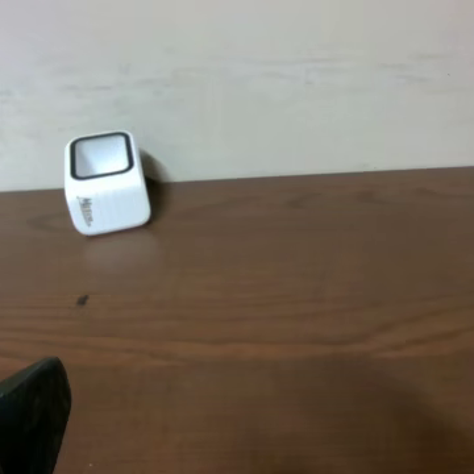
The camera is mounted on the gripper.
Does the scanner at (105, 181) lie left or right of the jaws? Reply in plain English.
I'd say left.
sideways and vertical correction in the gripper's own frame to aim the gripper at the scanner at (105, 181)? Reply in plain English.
Move the gripper 7.5 inches left and 2.8 inches down.
